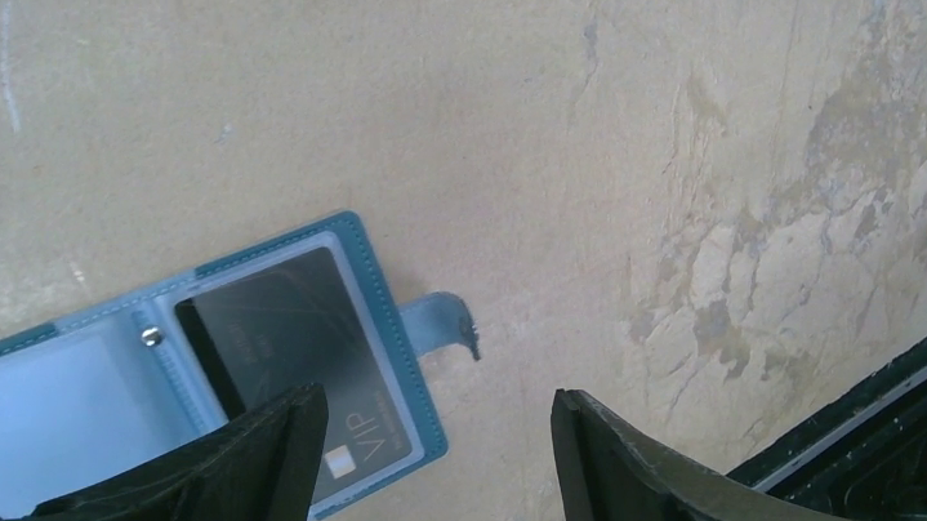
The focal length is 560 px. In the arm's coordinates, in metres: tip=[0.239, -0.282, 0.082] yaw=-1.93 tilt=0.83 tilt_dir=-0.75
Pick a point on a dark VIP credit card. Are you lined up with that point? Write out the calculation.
Dark VIP credit card: pixel (275, 329)
Spot straight below the gripper: (381, 358)
Error right in the picture ≈ -0.037 m
Error up in the picture ≈ 0.013 m
Picture right, in the arm's axes = (cos(yaw), sin(yaw)) = (cos(-1.93), sin(-1.93)) = (-0.352, -0.936)
Picture up, in the arm's axes = (-sin(yaw), cos(yaw)) = (0.936, -0.352)
Move = error right × picture right + error up × picture up = -0.037 × (-0.352, -0.936) + 0.013 × (0.936, -0.352) = (0.025, 0.030) m
Target = tip + move = (0.239, -0.282) + (0.025, 0.030) = (0.264, -0.252) m
Distance to move = √(0.025² + 0.030²) = 0.039 m
Lined up (within 0.02 m)? 0.039 ≥ 0.02, so no
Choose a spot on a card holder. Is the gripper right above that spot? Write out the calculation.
Card holder: pixel (74, 400)
Spot straight below the gripper: (381, 358)
Error right in the picture ≈ -0.096 m
Error up in the picture ≈ -0.006 m
Picture right, in the arm's axes = (cos(yaw), sin(yaw)) = (cos(-1.93), sin(-1.93)) = (-0.352, -0.936)
Picture up, in the arm's axes = (-sin(yaw), cos(yaw)) = (0.936, -0.352)
Move = error right × picture right + error up × picture up = -0.096 × (-0.352, -0.936) + (-0.006) × (0.936, -0.352) = (0.028, 0.092) m
Target = tip + move = (0.239, -0.282) + (0.028, 0.092) = (0.267, -0.190) m
Distance to move = √(0.028² + 0.092²) = 0.096 m
Lined up (within 0.02 m)? 0.096 ≥ 0.02, so no
